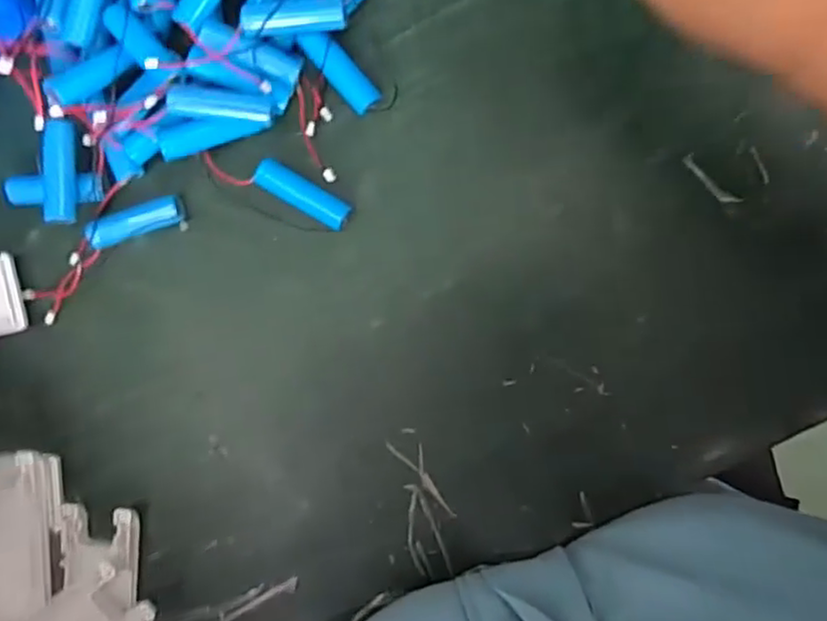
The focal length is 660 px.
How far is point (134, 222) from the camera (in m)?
0.336
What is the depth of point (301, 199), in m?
0.328
